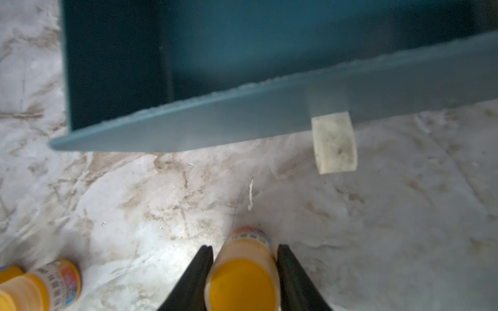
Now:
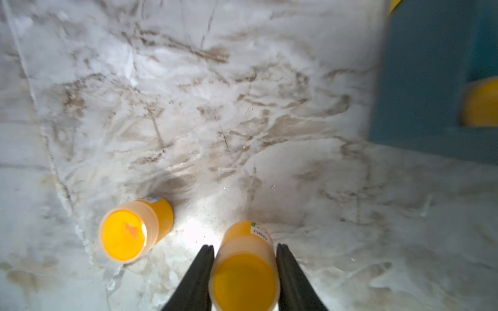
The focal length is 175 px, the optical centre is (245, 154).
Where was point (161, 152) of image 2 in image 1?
[8, 221]
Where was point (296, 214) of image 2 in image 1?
[129, 245]
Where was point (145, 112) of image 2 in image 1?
out of view
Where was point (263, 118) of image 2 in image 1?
[82, 158]
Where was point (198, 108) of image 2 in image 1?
[29, 167]
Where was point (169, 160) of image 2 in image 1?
[15, 226]
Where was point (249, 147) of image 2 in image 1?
[76, 190]
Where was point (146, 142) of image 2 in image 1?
out of view
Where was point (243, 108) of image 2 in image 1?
[64, 154]
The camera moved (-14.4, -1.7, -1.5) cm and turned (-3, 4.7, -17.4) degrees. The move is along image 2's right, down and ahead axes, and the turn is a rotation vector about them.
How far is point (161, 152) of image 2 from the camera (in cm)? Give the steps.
Same point in image 1: (8, 221)
Lens distortion: small
With the camera's turn undone = (8, 221) rotated by (3, -4.7, 17.4) degrees = (-45, 134)
Disparity in x = -45 - 161 = -206 px
Pixels from centre = -45 - 245 = -290 px
Depth = (focal length * move right - pixels from centre * move ahead) / disparity = (175 * (-14.4) - (-290) * (-1.5)) / (-206) = (-2520 - 435) / (-206) = -2955 / (-206) = 14.3 cm
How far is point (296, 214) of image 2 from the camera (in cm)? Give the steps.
Same point in image 1: (129, 245)
Lens distortion: small, but non-square pixels can throw off triangulation
Depth by eye ~ 13.3 cm
